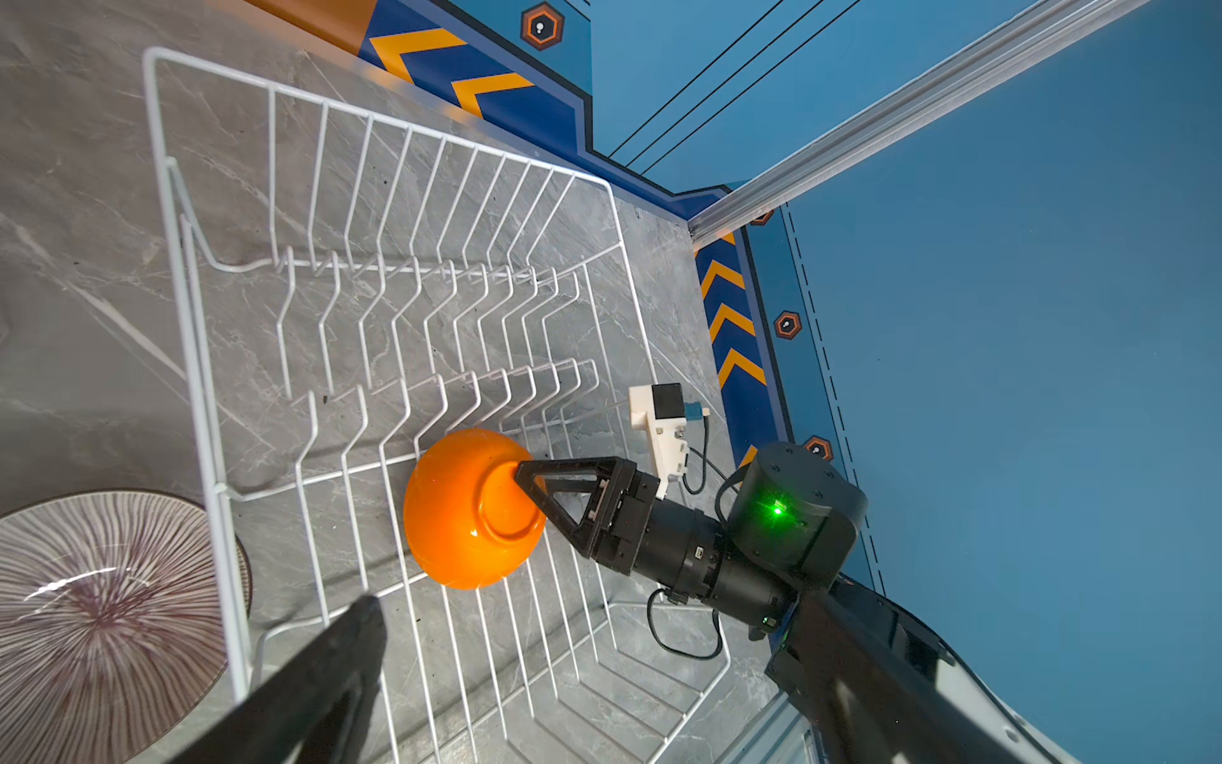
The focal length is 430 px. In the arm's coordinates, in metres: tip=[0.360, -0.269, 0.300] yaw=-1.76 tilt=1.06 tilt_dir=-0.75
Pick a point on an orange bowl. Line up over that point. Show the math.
Orange bowl: pixel (473, 521)
Spot straight below the gripper: (299, 578)
Error right in the image ≈ 0.077 m
Error up in the image ≈ 0.032 m
Image right, in the arm's axes = (cos(yaw), sin(yaw)) = (cos(-1.76), sin(-1.76)) = (-0.188, -0.982)
Image up, in the arm's axes = (-sin(yaw), cos(yaw)) = (0.982, -0.188)
Move = error right · image right + error up · image up = 0.077 · (-0.188, -0.982) + 0.032 · (0.982, -0.188) = (0.017, -0.082) m
Target = tip + move = (0.360, -0.269) + (0.017, -0.082) = (0.377, -0.351) m
Distance to move = √(0.017² + (-0.082)²) = 0.084 m
Lined up before moving (within 0.02 m)? 0.084 ≥ 0.02, so no
